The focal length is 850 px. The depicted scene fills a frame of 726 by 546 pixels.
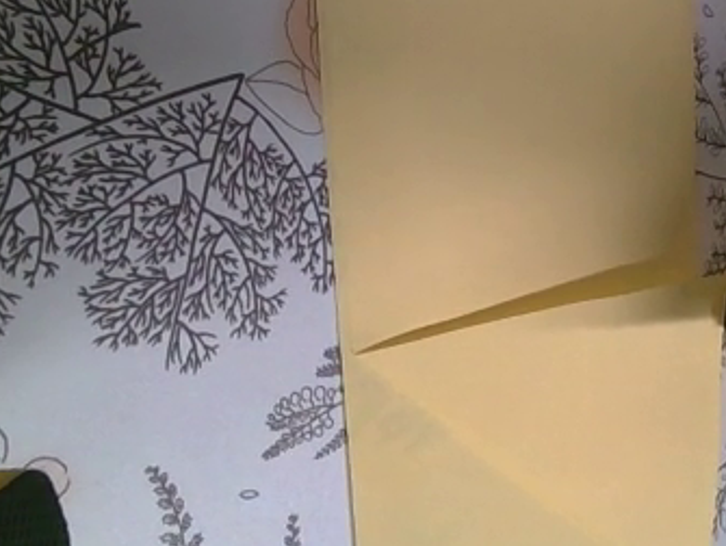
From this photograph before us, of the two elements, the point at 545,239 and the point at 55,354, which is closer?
the point at 55,354

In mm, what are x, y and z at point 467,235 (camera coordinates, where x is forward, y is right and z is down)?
(166, 21, -8)

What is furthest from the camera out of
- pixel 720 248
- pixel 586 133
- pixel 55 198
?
pixel 720 248

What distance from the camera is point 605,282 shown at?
0.621 ft

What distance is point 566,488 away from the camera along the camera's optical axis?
19.1cm

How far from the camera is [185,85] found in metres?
0.133

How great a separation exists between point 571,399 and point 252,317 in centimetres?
8.1

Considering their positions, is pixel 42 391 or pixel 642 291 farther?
pixel 642 291

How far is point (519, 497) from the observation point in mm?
184

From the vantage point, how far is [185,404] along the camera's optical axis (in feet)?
0.465

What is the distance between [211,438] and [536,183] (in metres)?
0.081

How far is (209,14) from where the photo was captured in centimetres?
13.3

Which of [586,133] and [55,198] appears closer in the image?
[55,198]

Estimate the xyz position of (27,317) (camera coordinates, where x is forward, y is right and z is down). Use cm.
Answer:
(12.7, -4.8, 0.6)

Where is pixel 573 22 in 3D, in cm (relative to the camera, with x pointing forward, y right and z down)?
(17.3, 4.5, -5.3)

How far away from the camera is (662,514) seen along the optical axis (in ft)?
0.694

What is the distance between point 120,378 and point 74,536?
0.080 ft

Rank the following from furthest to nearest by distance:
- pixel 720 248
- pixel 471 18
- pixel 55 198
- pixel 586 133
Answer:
pixel 720 248 → pixel 586 133 → pixel 471 18 → pixel 55 198

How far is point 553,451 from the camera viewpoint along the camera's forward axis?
188mm

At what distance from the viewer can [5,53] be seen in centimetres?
12.0

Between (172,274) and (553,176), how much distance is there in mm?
83

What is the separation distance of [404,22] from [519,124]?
3.4 cm

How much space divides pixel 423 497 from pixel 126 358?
67 millimetres
